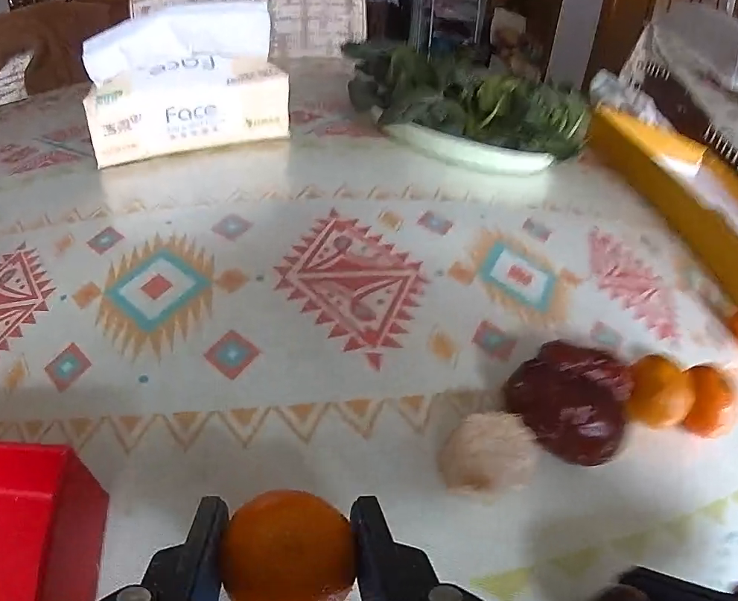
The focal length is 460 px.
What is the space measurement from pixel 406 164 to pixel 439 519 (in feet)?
0.802

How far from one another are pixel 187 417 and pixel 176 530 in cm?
4.3

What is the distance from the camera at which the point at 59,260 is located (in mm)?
205

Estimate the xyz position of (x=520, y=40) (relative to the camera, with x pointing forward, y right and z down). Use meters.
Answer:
(2.951, 1.210, -2.000)

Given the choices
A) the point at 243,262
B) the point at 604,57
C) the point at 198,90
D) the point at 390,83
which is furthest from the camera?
the point at 604,57

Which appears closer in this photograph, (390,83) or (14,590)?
(14,590)

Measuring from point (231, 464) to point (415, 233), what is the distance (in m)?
0.162

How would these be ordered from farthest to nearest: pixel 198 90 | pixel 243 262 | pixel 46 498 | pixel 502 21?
pixel 502 21 > pixel 198 90 > pixel 243 262 > pixel 46 498

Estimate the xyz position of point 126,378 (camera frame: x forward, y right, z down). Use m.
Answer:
(0.158, -0.094, 0.028)

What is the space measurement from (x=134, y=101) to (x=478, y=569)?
1.025ft

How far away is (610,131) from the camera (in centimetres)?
40.8

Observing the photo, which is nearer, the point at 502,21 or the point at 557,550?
the point at 557,550

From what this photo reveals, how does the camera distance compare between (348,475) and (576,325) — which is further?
(576,325)

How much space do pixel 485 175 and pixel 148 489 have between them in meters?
0.297

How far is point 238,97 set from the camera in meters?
0.282

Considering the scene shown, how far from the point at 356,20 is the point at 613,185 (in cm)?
59.3

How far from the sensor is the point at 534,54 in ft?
9.439

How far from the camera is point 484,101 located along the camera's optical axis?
319 mm

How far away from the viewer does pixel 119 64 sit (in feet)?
0.839

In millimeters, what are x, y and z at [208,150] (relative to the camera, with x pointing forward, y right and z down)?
(303, -109, -112)

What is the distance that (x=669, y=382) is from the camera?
0.165 meters

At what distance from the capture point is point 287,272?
21.4cm

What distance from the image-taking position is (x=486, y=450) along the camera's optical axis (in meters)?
0.139
